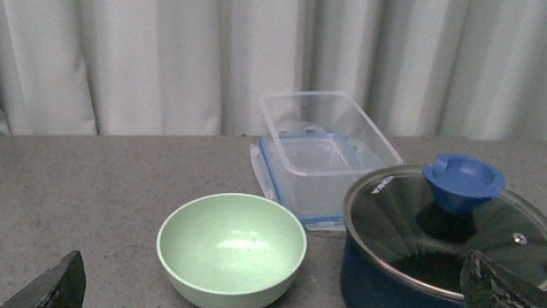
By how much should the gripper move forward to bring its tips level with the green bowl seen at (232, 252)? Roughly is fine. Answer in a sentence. In the pointing direction, the distance still to close between the jaws and the green bowl seen at (232, 252) is 0.28 metres.
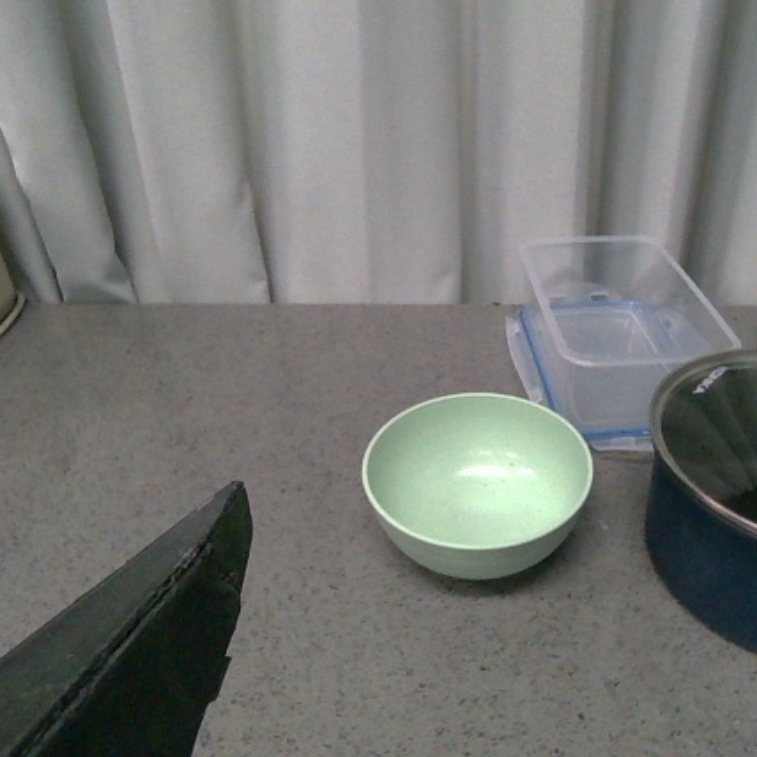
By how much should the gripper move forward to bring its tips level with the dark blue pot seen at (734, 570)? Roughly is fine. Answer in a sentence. In the pointing direction, the distance still to close between the jaws and the dark blue pot seen at (734, 570) is 0.16 metres.
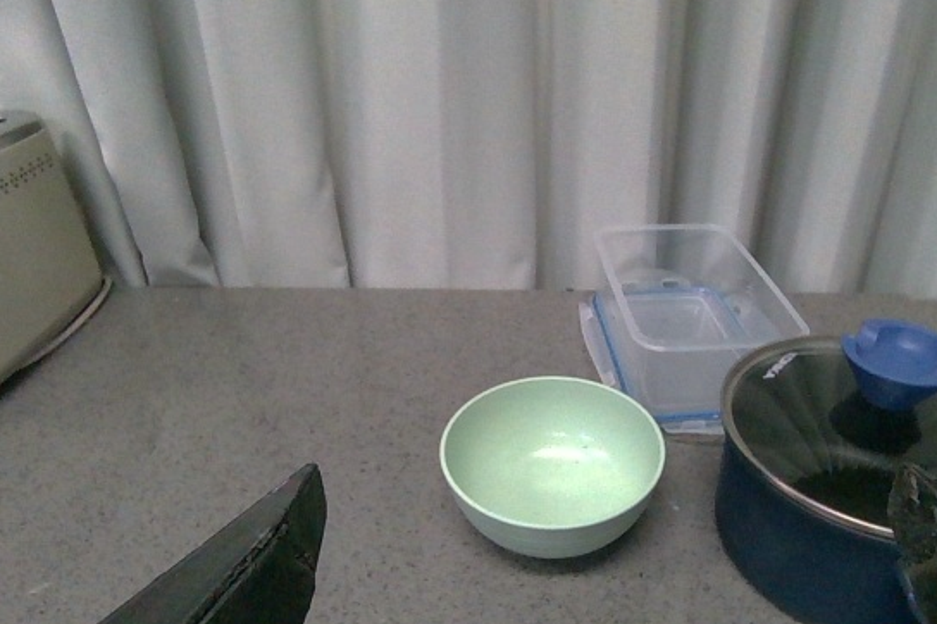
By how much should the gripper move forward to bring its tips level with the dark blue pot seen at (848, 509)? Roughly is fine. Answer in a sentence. In the pointing direction, the distance still to close between the jaws and the dark blue pot seen at (848, 509) is 0.15 metres.
